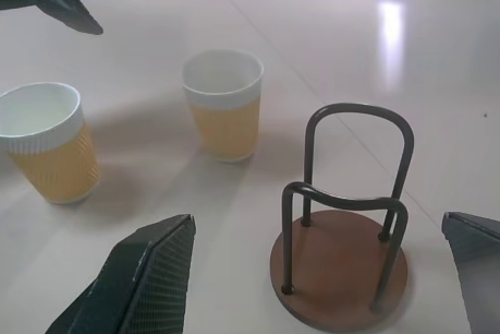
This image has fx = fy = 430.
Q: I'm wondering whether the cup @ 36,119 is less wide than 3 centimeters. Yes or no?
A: no
